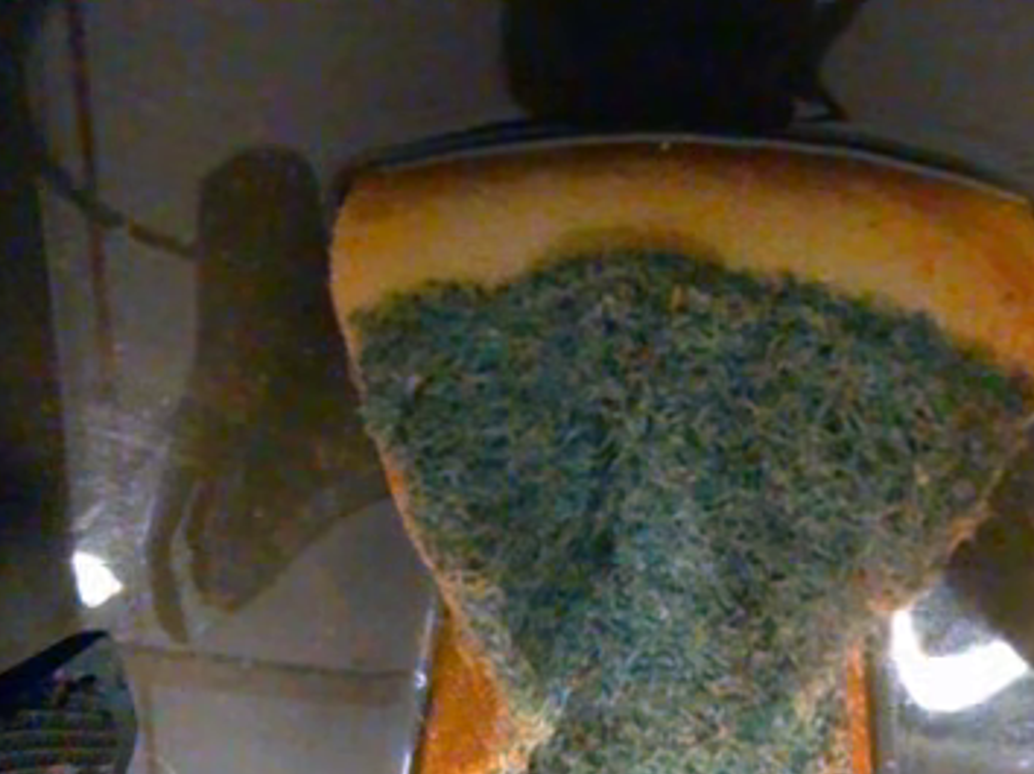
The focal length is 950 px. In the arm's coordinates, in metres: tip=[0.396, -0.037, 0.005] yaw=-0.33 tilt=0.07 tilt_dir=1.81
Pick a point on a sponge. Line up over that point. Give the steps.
Sponge: pixel (693, 489)
Where the gripper would land: (591, 676)
Offset right in the image ~ 0.009 m
Offset up in the image ~ 0.027 m
Image right, in the arm's axes = (cos(yaw), sin(yaw)) = (cos(-0.33), sin(-0.33)) = (0.946, -0.324)
Image up, in the arm's axes = (-sin(yaw), cos(yaw)) = (0.324, 0.946)
Move = offset right * image right + offset up * image up = 0.009 * (0.946, -0.324) + 0.027 * (0.324, 0.946) = (0.017, 0.023) m
Goal = tip + move = (0.396, -0.037) + (0.017, 0.023) = (0.413, -0.014) m
Length of the move = sqrt(0.017**2 + 0.023**2) = 0.029 m
Lined up to begin with (within 0.02 m)? 0.029 >= 0.02, so no
